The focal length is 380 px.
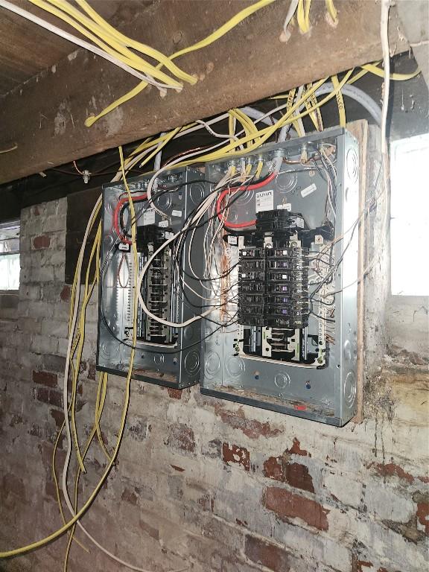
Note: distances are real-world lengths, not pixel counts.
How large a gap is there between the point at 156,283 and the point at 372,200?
687mm

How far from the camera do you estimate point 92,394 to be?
1.57 m

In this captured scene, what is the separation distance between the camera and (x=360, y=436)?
1.00 meters

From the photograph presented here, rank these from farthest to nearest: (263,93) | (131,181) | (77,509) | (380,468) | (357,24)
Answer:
1. (77,509)
2. (131,181)
3. (380,468)
4. (263,93)
5. (357,24)

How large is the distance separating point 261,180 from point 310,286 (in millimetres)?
334

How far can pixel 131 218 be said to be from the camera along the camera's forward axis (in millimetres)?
1271

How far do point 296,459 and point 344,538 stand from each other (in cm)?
22

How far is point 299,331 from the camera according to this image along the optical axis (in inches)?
39.8

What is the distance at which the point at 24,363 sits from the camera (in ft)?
5.98

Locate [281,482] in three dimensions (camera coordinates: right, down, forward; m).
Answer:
(0.20, 0.58, 1.12)

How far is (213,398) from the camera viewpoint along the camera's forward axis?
1.27m

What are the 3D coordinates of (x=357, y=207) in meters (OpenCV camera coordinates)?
(0.36, -0.20, 0.97)

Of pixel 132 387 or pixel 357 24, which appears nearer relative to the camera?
pixel 357 24

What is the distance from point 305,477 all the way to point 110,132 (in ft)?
3.53

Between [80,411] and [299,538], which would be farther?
[80,411]

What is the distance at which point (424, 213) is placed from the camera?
1022mm

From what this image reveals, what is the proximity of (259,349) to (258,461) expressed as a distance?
367 mm

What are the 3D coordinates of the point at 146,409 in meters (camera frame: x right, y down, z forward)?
(-0.26, 0.46, 1.43)

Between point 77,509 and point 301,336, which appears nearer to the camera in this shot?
point 301,336

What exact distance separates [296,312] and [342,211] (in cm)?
27

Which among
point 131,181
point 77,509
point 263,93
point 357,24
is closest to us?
point 357,24

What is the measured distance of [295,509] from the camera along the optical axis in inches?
43.2

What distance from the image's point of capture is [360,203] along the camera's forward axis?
98 centimetres
